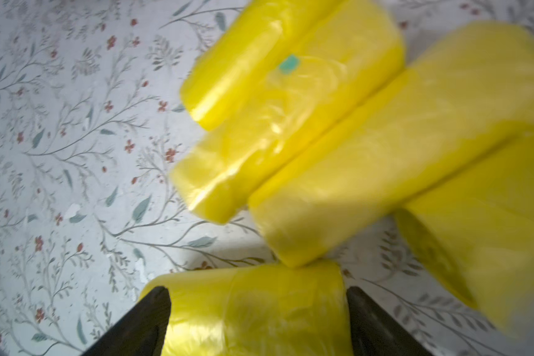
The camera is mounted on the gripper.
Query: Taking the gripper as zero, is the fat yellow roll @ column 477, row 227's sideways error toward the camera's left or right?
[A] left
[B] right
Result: [B]
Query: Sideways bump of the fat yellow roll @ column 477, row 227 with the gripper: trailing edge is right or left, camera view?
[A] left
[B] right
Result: [A]
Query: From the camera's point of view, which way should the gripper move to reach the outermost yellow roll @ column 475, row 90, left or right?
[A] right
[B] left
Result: [A]
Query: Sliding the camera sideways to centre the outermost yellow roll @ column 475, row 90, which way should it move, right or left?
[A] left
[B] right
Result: [B]
